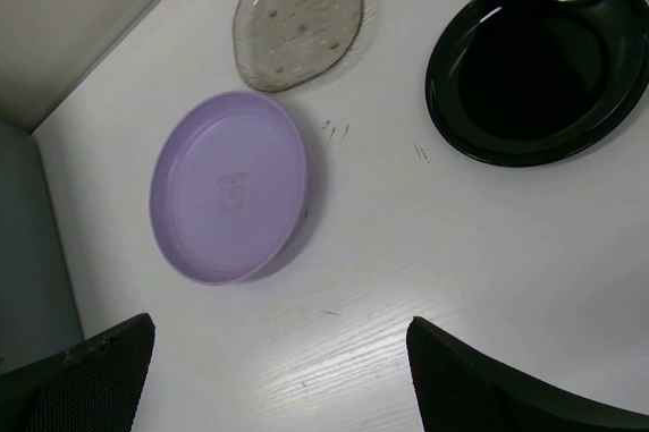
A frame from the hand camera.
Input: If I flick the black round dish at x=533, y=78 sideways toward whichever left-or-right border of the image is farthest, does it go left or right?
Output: Left.
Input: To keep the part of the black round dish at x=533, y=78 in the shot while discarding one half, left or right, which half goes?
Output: Left.
